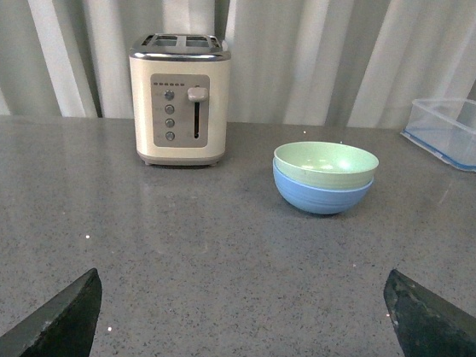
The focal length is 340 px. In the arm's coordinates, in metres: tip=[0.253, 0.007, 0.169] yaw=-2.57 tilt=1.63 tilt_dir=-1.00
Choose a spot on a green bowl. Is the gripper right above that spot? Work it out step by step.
Green bowl: pixel (299, 158)
Going straight down, the gripper lands: below the picture
Offset right in the picture ≈ 0.131 m
Offset up in the picture ≈ 0.405 m
Picture right, in the arm's axes = (cos(yaw), sin(yaw)) = (cos(-2.57), sin(-2.57)) = (-0.841, -0.541)
Picture up, in the arm's axes = (-sin(yaw), cos(yaw)) = (0.541, -0.841)
Move = offset right · picture right + offset up · picture up = 0.131 · (-0.841, -0.541) + 0.405 · (0.541, -0.841) = (0.109, -0.411) m
New position = tip + move = (0.253, 0.007) + (0.109, -0.411) = (0.362, -0.404) m
Distance to move = √(0.109² + (-0.411)²) = 0.425 m
Lined up (within 0.02 m)? 0.425 ≥ 0.02, so no
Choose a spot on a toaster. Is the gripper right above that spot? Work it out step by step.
Toaster: pixel (180, 72)
Going straight down, the gripper lands: below the picture
Offset right in the picture ≈ -0.048 m
Offset up in the picture ≈ 0.437 m
Picture right, in the arm's axes = (cos(yaw), sin(yaw)) = (cos(-2.57), sin(-2.57)) = (-0.841, -0.541)
Picture up, in the arm's axes = (-sin(yaw), cos(yaw)) = (0.541, -0.841)
Move = offset right · picture right + offset up · picture up = -0.048 · (-0.841, -0.541) + 0.437 · (0.541, -0.841) = (0.277, -0.342) m
New position = tip + move = (0.253, 0.007) + (0.277, -0.342) = (0.530, -0.335) m
Distance to move = √(0.277² + (-0.342)²) = 0.440 m
Lined up (within 0.02 m)? 0.440 ≥ 0.02, so no
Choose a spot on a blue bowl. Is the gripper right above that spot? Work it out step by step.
Blue bowl: pixel (313, 200)
Going straight down, the gripper lands: below the picture
Offset right in the picture ≈ 0.129 m
Offset up in the picture ≈ 0.309 m
Picture right, in the arm's axes = (cos(yaw), sin(yaw)) = (cos(-2.57), sin(-2.57)) = (-0.841, -0.541)
Picture up, in the arm's axes = (-sin(yaw), cos(yaw)) = (0.541, -0.841)
Move = offset right · picture right + offset up · picture up = 0.129 · (-0.841, -0.541) + 0.309 · (0.541, -0.841) = (0.059, -0.330) m
New position = tip + move = (0.253, 0.007) + (0.059, -0.330) = (0.312, -0.323) m
Distance to move = √(0.059² + (-0.330)²) = 0.335 m
Lined up (within 0.02 m)? 0.335 ≥ 0.02, so no
